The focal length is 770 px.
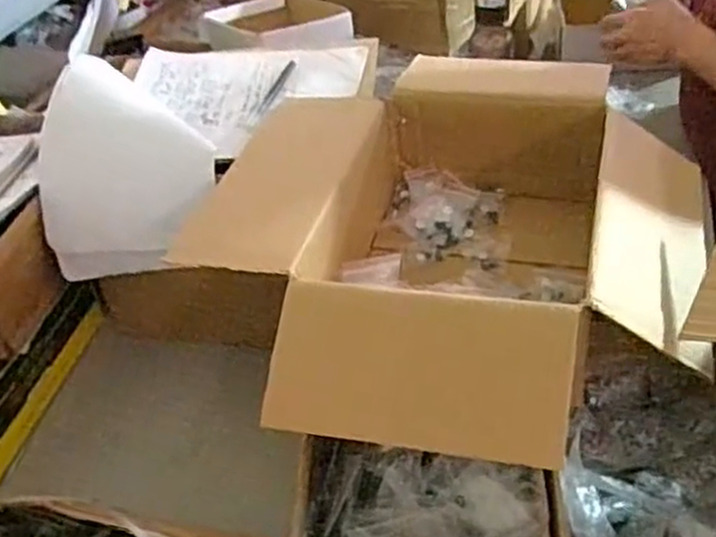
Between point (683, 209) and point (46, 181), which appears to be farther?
point (46, 181)

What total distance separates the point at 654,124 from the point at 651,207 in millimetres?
622

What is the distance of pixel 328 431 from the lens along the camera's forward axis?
62.8cm

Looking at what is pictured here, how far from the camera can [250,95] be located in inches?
36.40

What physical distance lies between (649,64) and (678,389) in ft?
1.84

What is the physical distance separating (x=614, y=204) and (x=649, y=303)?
0.360ft

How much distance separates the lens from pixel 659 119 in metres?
1.26

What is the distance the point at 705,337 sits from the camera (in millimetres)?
579

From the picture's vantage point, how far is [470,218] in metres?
0.85

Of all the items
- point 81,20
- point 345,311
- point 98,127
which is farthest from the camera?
point 81,20

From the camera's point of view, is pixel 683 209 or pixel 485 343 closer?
pixel 485 343

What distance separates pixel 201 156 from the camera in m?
0.80

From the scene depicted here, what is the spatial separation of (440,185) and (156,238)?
313 millimetres

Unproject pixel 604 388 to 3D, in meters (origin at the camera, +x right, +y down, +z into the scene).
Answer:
(0.251, 0.122, 0.770)

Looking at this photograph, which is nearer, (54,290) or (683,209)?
(683,209)

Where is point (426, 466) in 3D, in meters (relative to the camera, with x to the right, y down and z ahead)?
(0.059, 0.169, 0.654)

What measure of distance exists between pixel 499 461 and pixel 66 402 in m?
0.55

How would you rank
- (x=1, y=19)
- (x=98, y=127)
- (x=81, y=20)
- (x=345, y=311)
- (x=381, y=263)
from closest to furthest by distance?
(x=345, y=311) < (x=381, y=263) < (x=98, y=127) < (x=1, y=19) < (x=81, y=20)

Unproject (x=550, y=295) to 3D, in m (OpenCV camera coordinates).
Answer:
(0.188, 0.026, 0.744)

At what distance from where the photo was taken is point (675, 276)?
25.41 inches

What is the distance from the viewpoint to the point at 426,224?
0.85 metres

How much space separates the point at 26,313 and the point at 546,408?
0.56 m

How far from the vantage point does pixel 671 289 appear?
631 millimetres
